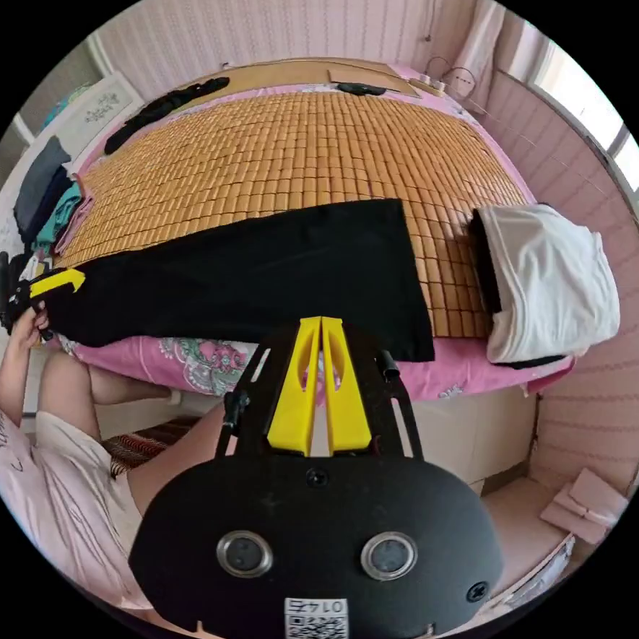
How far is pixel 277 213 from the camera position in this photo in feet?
1.04

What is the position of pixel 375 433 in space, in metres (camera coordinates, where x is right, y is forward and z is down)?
(0.019, 0.060, 0.038)

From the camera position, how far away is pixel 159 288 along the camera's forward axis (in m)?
0.29

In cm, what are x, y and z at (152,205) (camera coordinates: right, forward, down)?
(-41.0, 35.0, -28.1)

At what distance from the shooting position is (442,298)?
0.30m

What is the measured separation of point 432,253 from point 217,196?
42.2 cm

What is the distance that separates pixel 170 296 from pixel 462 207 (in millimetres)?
602

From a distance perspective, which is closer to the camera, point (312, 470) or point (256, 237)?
point (312, 470)

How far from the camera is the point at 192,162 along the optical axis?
0.37m

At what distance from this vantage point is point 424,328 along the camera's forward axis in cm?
27.9

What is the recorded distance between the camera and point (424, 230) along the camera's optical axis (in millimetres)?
320

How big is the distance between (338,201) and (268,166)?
0.18 m

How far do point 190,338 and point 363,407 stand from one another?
0.31 m

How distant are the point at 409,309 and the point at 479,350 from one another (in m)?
0.15

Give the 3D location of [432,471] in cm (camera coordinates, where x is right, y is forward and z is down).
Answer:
(3.2, 4.3, 4.3)

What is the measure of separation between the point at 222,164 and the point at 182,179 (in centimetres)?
11.6

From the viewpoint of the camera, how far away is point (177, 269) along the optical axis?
0.30 meters

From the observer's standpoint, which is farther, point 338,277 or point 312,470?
point 338,277

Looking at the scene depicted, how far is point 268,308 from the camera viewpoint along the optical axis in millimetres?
288

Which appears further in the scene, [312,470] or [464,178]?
[464,178]

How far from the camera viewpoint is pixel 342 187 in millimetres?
333
